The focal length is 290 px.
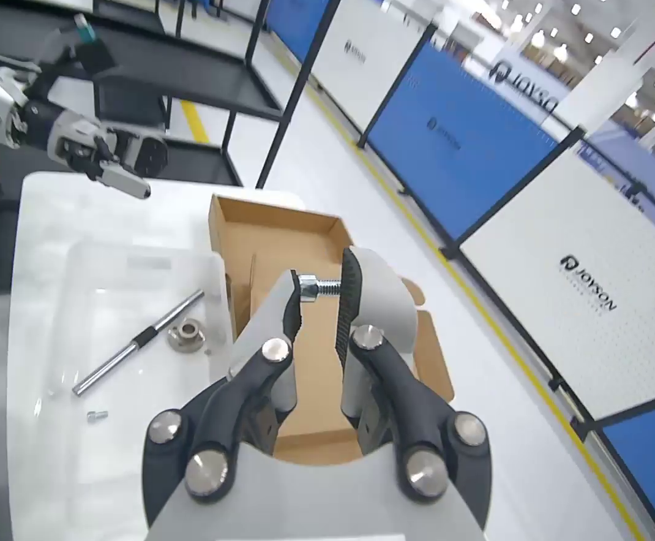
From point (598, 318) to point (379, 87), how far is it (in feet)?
8.047

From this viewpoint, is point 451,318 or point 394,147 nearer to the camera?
point 451,318

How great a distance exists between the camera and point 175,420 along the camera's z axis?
71 millimetres

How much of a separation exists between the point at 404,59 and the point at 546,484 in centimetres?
302.3

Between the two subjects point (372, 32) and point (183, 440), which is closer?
point (183, 440)

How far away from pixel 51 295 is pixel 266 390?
0.514 metres

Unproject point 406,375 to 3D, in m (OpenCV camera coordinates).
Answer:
(0.020, 0.028, 0.078)

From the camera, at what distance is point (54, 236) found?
0.473 m

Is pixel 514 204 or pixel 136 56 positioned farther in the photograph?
pixel 514 204

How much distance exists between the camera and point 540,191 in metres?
1.741

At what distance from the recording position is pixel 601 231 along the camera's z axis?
153.4 centimetres

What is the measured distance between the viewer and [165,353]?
44.1cm

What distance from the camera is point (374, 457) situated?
6.3 cm

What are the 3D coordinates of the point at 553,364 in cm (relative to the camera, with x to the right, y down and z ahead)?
(141.1, 59.5, 181.3)

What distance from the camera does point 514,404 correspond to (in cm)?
159.3

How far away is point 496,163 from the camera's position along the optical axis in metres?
1.913

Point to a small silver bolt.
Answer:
(317, 287)

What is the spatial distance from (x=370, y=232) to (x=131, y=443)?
177.1 centimetres
